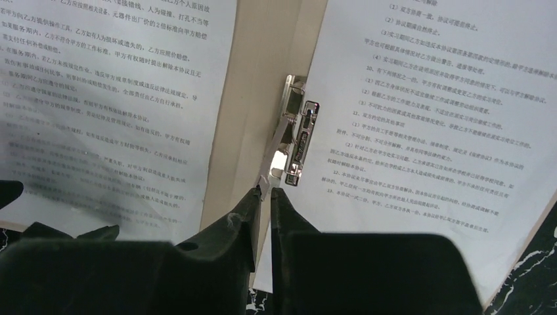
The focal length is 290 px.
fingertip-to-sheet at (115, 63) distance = 16.0 cm
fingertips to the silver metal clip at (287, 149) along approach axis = 6.8 cm
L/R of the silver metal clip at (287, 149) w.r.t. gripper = right
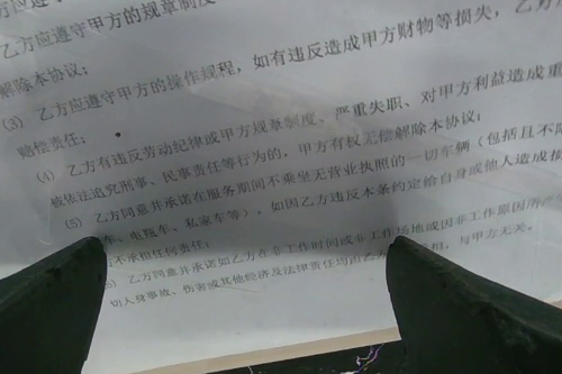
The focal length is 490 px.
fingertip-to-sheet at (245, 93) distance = 5.1 cm
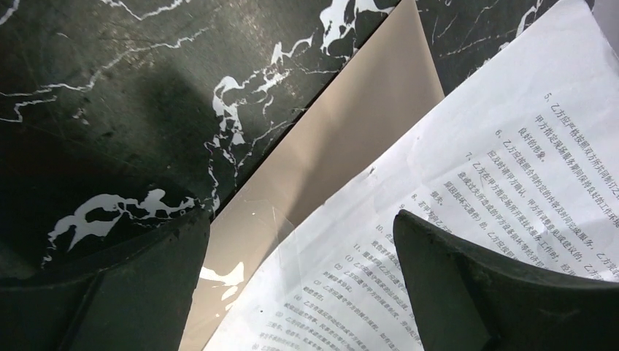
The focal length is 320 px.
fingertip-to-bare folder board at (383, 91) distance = 9.9 cm
